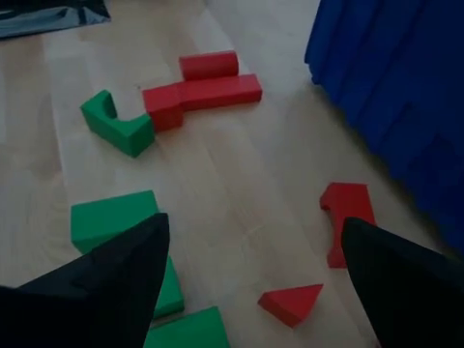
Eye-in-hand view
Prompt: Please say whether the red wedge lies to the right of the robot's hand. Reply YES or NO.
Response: YES

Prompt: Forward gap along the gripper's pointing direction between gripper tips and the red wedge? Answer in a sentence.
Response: The axial distance from the jaws to the red wedge is 6.4 centimetres.

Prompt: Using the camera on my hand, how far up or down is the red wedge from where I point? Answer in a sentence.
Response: Aligning the fingers with the red wedge, as seen in the wrist camera, takes a vertical move of 9.2 centimetres down.

